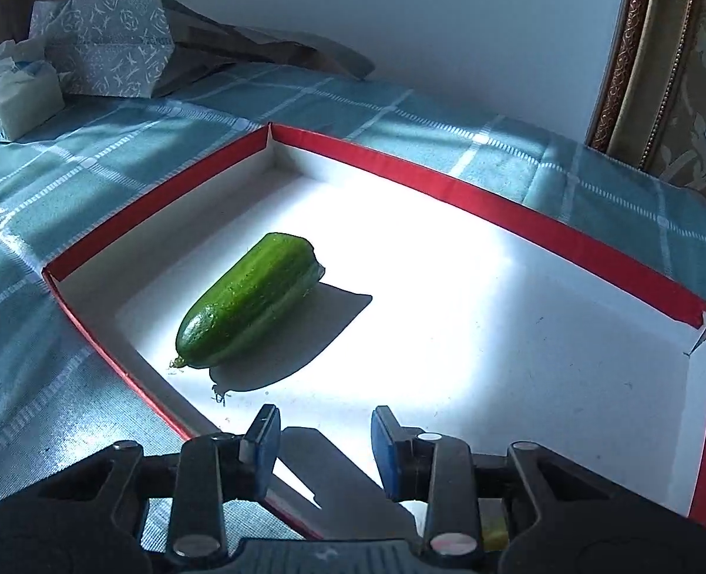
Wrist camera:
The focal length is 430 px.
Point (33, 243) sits 247 mm from the camera.
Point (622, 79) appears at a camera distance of 358 mm.
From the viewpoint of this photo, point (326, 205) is 270 mm away.
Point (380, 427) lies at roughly 114 mm from the camera.
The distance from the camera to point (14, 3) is 672 mm.
